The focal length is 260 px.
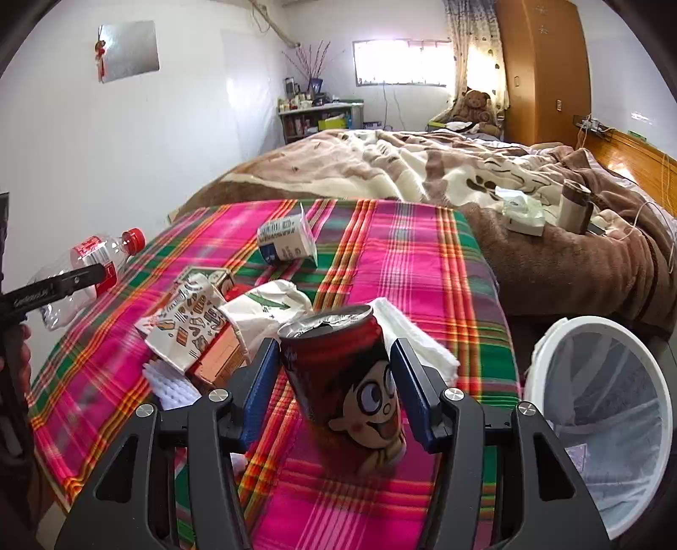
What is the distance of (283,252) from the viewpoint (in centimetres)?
28.9

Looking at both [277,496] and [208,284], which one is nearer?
[277,496]

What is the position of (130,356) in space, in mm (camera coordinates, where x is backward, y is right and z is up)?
(-213, -220, -83)

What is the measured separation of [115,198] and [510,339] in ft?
4.820

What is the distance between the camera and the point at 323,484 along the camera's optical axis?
0.123m

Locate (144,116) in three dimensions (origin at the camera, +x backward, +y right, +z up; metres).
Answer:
(-0.889, -0.985, 0.861)

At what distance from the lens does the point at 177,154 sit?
1187mm

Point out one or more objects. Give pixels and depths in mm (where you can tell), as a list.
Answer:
- plaid cloth (402,262): 288 mm
- milk carton (287,243): 284 mm
- red cartoon drink can (342,372): 96 mm
- white bin (601,423)

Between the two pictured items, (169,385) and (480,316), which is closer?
(169,385)

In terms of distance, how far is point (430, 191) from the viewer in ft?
1.963

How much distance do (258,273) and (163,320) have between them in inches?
5.65

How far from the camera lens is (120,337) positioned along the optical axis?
0.236 m

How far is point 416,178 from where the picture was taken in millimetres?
638

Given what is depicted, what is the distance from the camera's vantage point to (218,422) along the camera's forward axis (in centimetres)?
6.4

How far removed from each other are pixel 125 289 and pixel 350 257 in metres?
0.349

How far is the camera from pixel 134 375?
0.194 m

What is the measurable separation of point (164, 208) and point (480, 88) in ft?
8.891

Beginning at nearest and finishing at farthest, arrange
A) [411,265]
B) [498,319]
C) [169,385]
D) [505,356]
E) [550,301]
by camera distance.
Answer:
[169,385] < [505,356] < [498,319] < [411,265] < [550,301]
